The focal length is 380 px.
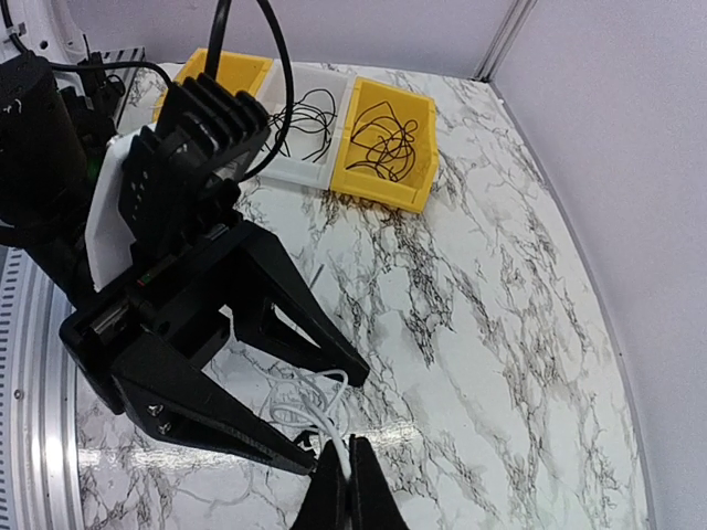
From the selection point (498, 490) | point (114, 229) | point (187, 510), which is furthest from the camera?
point (498, 490)

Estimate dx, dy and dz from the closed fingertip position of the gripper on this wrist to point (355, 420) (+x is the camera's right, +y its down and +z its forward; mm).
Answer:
(10, 108, 269)

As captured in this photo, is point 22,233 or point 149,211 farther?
point 22,233

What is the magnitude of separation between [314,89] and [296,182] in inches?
6.11

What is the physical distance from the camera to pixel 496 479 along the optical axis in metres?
0.35

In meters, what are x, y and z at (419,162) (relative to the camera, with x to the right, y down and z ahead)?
(0.100, -0.132, 0.491)

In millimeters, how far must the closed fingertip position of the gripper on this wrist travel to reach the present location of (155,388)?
67

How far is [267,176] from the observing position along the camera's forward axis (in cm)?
45.4

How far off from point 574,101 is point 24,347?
0.87 metres

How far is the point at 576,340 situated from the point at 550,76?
0.47m

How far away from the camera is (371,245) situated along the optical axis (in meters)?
0.47

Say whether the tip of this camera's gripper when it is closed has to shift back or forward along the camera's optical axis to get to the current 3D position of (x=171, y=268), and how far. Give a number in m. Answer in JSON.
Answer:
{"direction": "forward", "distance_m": 0.048}

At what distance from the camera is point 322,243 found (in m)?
0.45

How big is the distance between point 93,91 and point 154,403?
0.49 meters

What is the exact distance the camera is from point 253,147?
104 mm

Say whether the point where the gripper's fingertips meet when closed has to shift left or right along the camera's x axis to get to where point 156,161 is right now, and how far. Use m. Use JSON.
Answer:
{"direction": "left", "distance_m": 0.045}

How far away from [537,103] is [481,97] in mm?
117

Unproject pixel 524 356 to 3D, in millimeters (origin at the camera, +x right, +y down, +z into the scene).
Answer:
(226, 118, 434)

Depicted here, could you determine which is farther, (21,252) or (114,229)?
(21,252)

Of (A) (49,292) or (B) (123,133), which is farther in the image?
(B) (123,133)

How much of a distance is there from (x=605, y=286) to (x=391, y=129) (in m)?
0.42

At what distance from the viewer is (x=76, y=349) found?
11.0 cm

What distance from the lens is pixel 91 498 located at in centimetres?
26.3

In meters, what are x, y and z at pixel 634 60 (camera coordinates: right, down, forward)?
(0.433, -0.301, 0.397)

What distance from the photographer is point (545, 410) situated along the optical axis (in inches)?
15.94

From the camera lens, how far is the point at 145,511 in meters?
0.27

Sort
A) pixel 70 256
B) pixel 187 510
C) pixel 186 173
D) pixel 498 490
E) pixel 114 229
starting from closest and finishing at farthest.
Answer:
pixel 186 173 < pixel 114 229 < pixel 70 256 < pixel 187 510 < pixel 498 490
